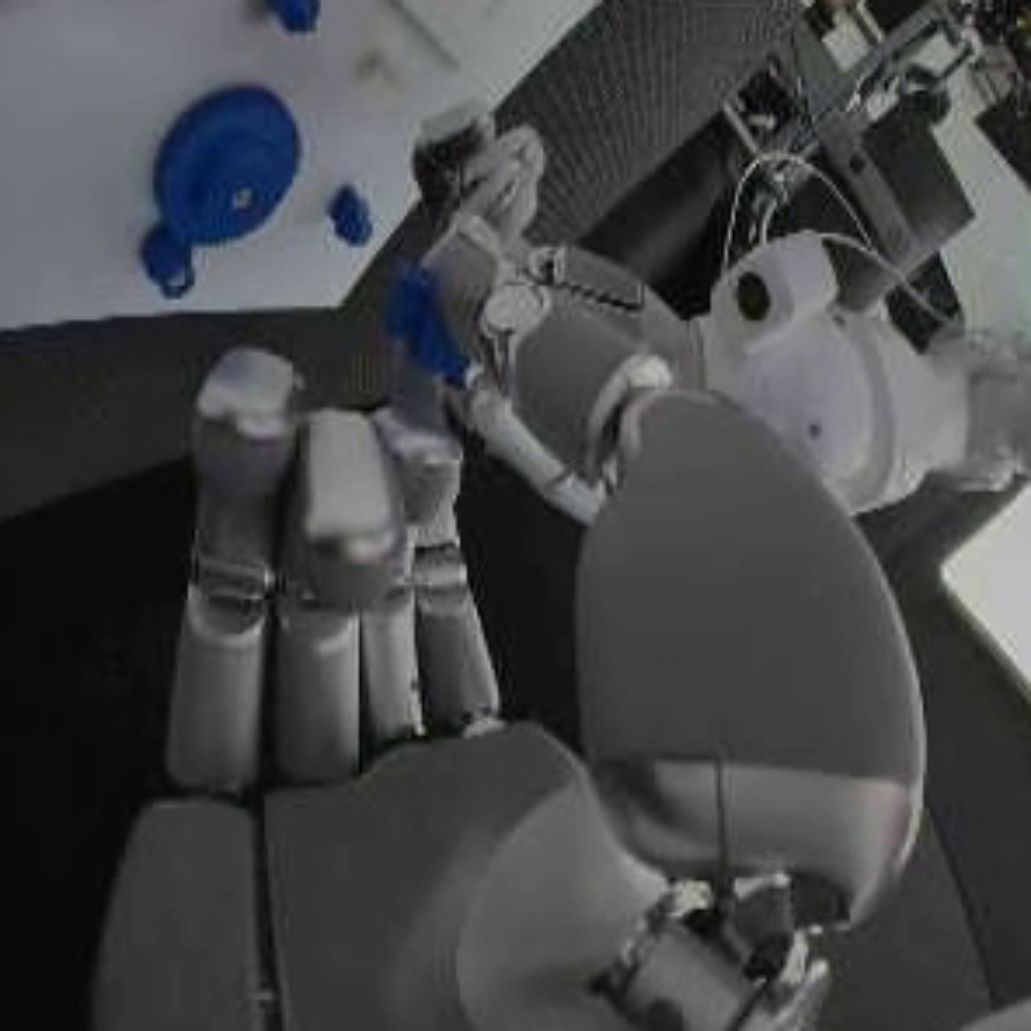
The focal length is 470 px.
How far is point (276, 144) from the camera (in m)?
0.151
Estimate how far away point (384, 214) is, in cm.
27.3
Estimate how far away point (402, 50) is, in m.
0.173
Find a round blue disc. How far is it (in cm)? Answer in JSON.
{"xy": [228, 161], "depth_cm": 13.8}
